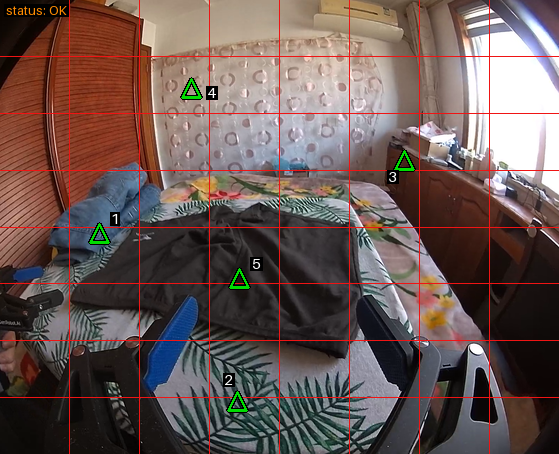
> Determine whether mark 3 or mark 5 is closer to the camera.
mark 5
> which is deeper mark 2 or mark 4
mark 4
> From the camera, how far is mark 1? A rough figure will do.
0.3 metres
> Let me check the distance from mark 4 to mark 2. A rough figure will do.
2.5 metres
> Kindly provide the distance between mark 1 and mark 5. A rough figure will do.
0.3 metres
